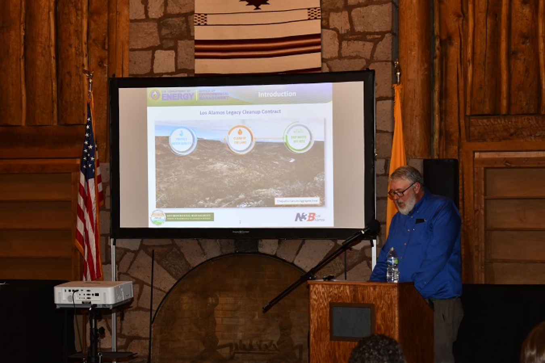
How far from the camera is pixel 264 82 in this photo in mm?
6664

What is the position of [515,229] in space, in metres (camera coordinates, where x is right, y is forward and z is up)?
(2.18, 6.71, -0.43)

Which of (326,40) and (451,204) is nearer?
(451,204)

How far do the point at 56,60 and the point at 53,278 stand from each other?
217 cm

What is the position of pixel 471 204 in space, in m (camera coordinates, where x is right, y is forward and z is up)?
(1.78, 6.71, -0.20)

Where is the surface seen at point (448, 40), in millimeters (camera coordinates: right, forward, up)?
(1592, 6766, 1269)

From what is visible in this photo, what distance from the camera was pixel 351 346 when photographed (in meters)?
4.03

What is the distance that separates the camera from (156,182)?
6.82 meters

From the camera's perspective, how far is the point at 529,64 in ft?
21.6

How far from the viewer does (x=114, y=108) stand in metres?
6.88

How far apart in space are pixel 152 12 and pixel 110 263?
8.02ft

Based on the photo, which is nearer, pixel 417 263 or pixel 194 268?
pixel 417 263

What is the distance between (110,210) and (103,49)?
1.57 m

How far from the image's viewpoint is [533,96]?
658 cm

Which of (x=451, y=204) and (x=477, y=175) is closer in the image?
(x=451, y=204)

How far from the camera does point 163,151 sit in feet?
22.4

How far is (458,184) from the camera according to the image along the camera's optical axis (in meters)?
6.19

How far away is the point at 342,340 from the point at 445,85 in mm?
3431

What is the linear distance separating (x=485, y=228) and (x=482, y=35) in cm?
172

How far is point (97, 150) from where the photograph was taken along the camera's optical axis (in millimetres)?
7141

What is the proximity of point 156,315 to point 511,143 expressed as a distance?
3617 mm
